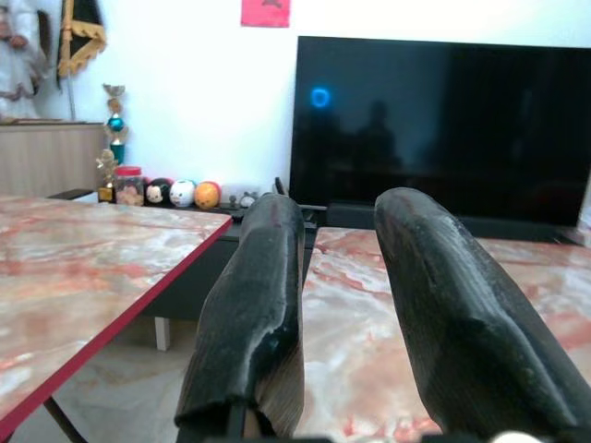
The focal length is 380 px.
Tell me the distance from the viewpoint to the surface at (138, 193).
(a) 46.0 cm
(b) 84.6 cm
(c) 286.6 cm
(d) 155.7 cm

d

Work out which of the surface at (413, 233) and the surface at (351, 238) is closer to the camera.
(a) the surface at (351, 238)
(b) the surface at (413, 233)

b

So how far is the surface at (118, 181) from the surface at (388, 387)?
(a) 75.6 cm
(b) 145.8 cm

b

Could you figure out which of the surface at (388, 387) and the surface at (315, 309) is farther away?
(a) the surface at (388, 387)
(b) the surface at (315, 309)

b

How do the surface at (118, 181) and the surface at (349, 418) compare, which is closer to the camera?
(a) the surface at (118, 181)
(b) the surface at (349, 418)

b

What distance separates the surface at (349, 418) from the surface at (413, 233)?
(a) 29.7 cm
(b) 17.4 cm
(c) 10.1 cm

a

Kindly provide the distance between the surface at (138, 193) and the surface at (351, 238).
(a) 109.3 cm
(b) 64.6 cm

a

